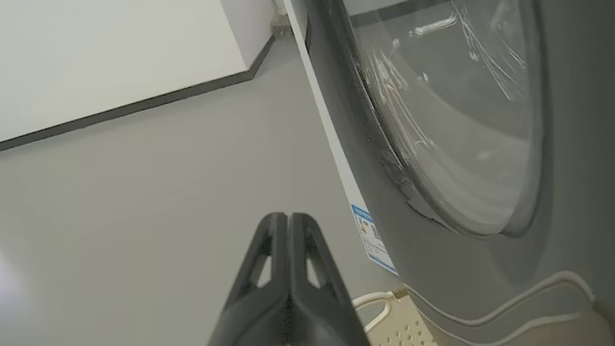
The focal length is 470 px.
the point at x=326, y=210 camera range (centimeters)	87.5
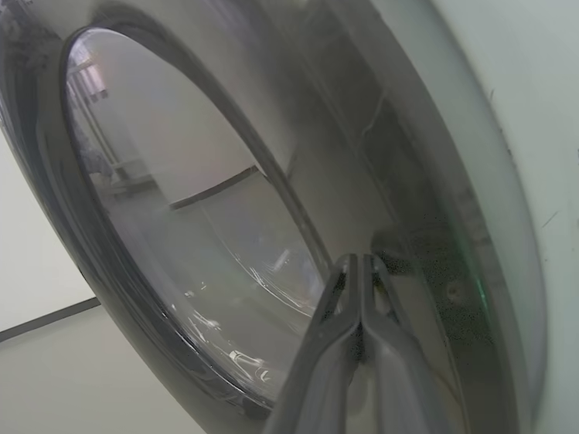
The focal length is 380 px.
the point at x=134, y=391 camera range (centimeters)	96.7
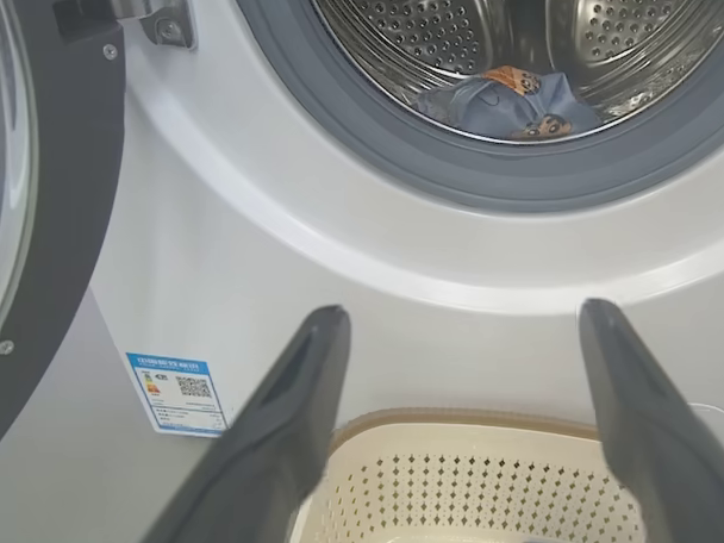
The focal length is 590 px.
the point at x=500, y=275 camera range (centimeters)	40.2
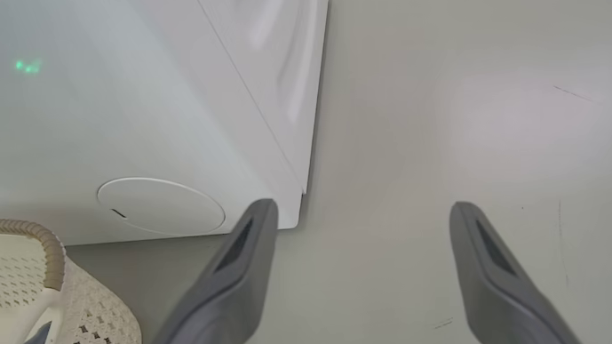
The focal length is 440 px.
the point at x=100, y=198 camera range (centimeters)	37.9
